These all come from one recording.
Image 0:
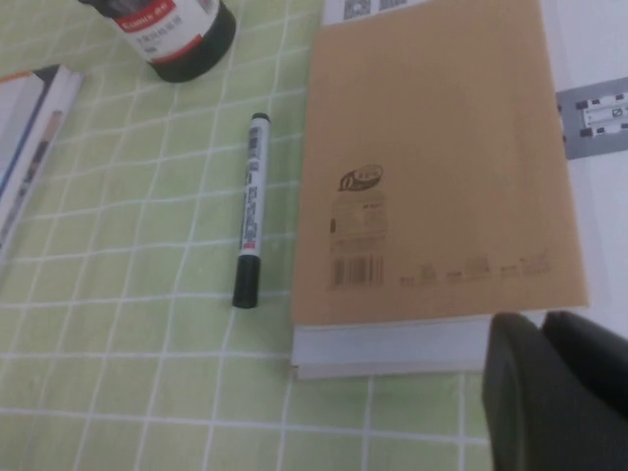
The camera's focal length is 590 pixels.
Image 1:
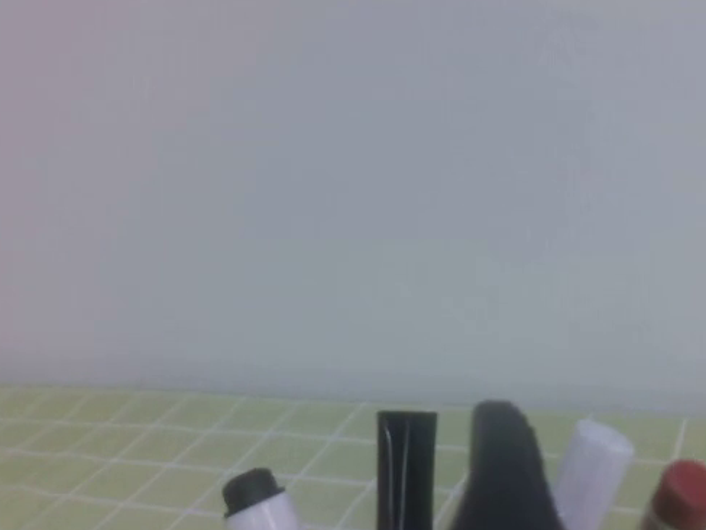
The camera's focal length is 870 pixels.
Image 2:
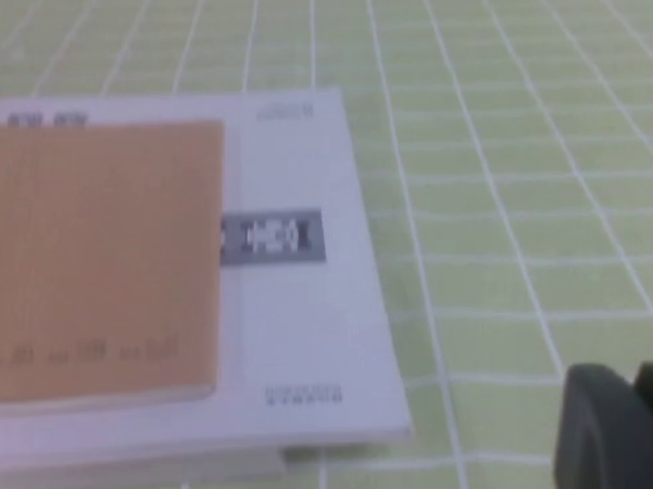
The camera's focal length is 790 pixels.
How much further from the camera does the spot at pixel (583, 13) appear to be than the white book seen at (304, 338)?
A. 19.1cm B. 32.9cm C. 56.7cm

B.

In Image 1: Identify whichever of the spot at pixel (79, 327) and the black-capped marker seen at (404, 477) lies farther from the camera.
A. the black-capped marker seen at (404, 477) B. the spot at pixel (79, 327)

B.

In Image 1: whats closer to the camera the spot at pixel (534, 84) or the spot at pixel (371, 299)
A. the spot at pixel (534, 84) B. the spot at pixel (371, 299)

A.

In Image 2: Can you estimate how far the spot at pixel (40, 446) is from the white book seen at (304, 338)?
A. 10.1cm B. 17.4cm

A.

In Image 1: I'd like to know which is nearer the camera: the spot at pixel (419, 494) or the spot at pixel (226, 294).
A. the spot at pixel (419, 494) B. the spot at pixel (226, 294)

A.

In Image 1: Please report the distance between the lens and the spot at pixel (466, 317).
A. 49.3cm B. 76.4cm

A.

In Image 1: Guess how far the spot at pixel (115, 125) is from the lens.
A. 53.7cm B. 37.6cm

A.

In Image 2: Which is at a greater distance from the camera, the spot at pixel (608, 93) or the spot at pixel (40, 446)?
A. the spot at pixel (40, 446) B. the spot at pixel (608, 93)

B.

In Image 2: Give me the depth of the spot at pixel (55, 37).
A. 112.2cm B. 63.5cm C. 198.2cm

B.

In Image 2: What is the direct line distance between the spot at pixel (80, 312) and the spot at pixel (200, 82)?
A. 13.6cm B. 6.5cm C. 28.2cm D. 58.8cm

C.

